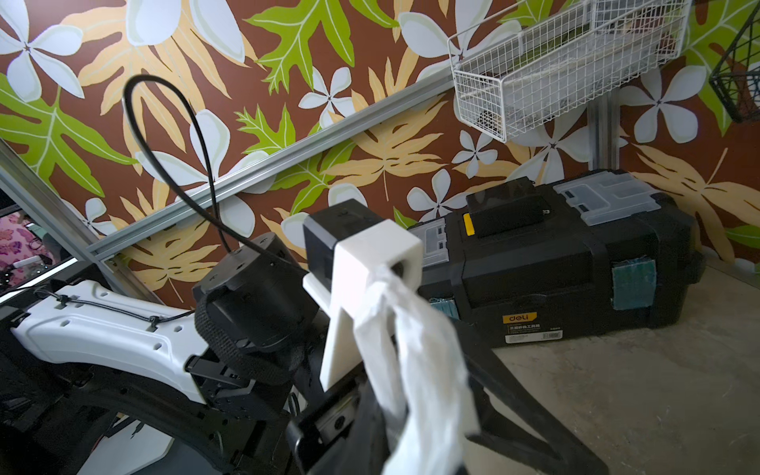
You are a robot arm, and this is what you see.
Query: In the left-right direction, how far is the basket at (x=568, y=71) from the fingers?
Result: right 10.0 in
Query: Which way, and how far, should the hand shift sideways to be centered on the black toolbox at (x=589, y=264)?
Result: right 11.0 in
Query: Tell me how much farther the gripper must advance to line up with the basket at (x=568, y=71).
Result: approx. 13.9 in
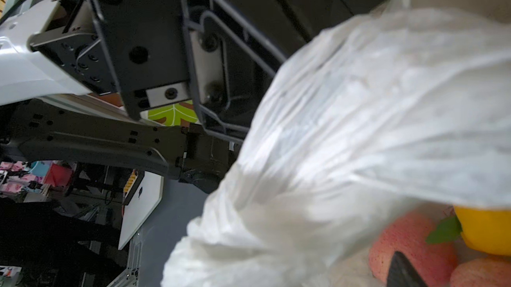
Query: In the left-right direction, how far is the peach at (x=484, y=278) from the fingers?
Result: right 5.6 in
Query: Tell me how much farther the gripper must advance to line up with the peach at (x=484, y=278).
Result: approx. 2.3 in
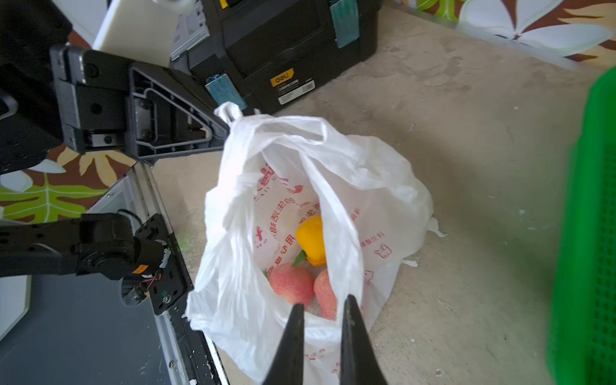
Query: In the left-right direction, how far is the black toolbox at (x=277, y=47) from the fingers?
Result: left 2.3 in
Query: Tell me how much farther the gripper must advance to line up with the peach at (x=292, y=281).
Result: approx. 5.9 in
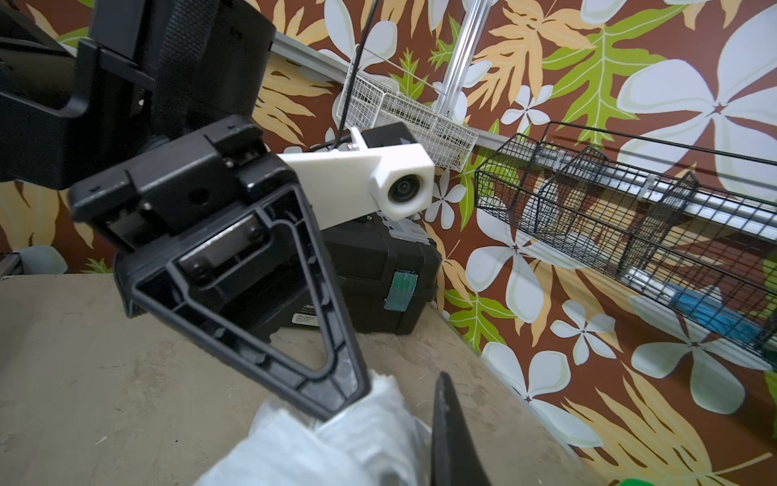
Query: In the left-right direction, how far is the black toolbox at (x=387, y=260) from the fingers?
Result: left 0.1 in
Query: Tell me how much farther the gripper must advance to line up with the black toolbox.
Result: approx. 13.0 in
